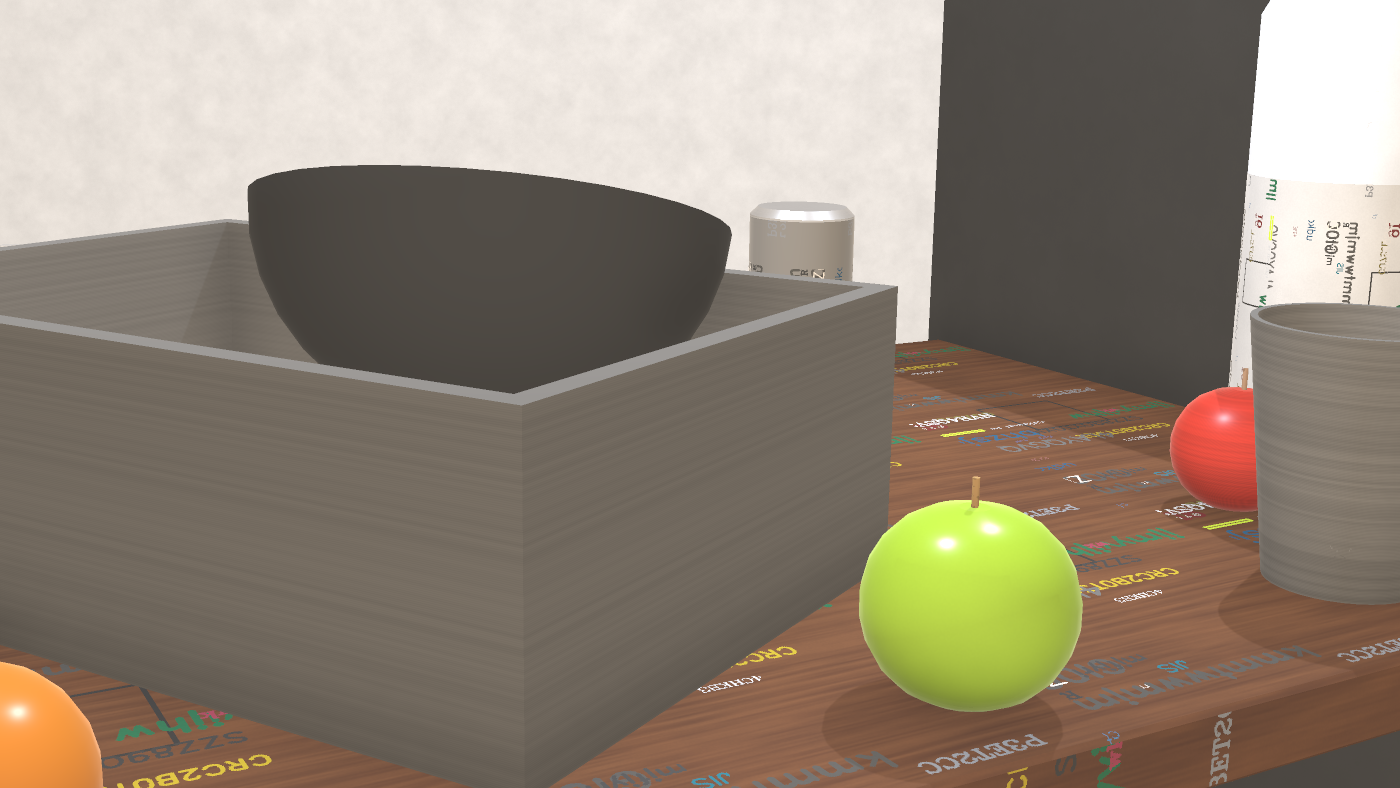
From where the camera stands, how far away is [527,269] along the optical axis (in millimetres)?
568

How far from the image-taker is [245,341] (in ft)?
2.82

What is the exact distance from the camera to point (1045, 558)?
20.98 inches

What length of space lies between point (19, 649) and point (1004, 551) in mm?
351

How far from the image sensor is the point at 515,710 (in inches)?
18.91

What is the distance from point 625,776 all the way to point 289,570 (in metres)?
0.12

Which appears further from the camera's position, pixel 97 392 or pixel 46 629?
pixel 46 629

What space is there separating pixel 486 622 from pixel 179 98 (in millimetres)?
2923

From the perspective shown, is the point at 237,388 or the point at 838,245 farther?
the point at 838,245

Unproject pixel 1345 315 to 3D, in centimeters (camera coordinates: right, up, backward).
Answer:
(27.8, 3.4, -71.2)

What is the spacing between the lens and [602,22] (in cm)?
319.0

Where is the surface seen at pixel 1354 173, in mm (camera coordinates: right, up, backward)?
(307, 103, -774)

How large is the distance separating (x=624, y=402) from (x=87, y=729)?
0.18 meters

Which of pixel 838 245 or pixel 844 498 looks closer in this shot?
pixel 844 498

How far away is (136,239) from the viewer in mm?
801

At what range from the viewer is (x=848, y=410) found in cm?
65.1

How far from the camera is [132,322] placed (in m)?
0.81

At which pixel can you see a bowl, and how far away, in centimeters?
(479, 271), 56.6 centimeters
